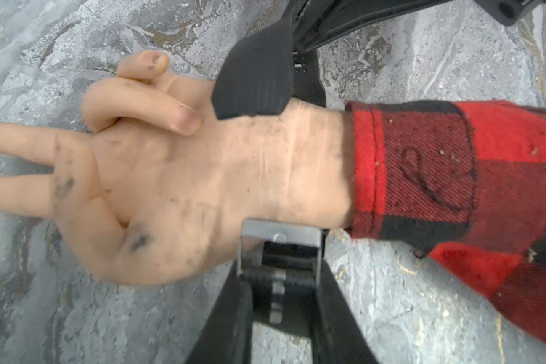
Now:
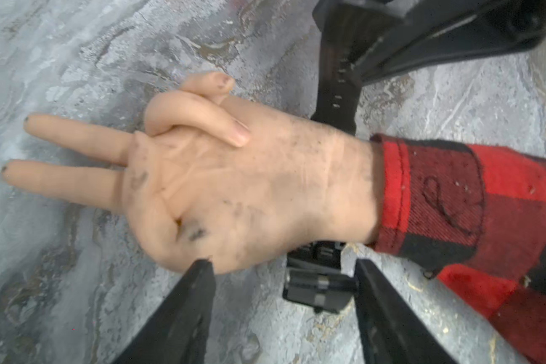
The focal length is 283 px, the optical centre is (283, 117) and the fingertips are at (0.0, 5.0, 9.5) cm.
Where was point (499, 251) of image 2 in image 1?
[495, 226]
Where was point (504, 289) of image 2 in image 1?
[506, 265]
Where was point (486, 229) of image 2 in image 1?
[479, 202]
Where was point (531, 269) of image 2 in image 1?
[536, 241]
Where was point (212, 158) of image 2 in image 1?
[160, 150]
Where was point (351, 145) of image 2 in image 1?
[318, 119]
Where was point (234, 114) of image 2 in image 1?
[181, 99]
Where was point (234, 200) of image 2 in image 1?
[183, 198]
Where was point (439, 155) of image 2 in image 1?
[420, 119]
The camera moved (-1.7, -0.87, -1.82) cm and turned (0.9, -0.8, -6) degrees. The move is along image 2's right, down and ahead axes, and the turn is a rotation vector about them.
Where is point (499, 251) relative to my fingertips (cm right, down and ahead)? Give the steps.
Match in image 1: (495, 226)
Lens distortion: small, but non-square pixels can throw off triangulation
Depth ≈ 11.6 cm
Right of the camera ≈ 8.9 cm
Down from the camera ≈ 5.2 cm
From the fingertips = (right, down, depth) − fingertips = (8.9, 5.2, 11.6) − (0.0, 5.0, 9.5) = (8.9, 0.2, 2.1) cm
Would the fingertips close on that exact spot? no
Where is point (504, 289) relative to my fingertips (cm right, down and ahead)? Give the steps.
Match in image 1: (506, 265)
Lens distortion: small
Without the rotation = (506, 265) rotated by (-0.9, 0.8, 6) degrees = (497, 296)
Parallax in x = 497 − 504 = -7 px, too small to triangulate
Depth ≈ 13.0 cm
Right of the camera ≈ 10.2 cm
Down from the camera ≈ 7.4 cm
From the fingertips = (right, down, depth) − fingertips = (10.2, 7.4, 13.0) − (0.0, 5.0, 9.5) = (10.2, 2.4, 3.5) cm
Would the fingertips close on that exact spot? no
